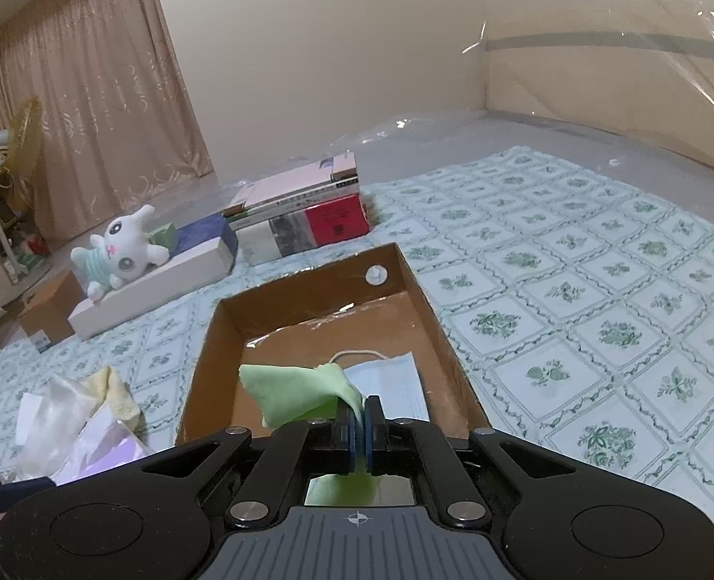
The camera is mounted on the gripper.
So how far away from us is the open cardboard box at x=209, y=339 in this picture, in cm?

35.3 centimeters

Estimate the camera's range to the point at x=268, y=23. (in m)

1.129 meters

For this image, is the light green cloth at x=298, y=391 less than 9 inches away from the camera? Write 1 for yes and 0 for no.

1

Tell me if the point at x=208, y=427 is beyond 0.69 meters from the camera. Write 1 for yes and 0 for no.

0

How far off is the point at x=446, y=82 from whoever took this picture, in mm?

1405 millimeters

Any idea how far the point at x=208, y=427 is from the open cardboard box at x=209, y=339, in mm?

98 millimeters

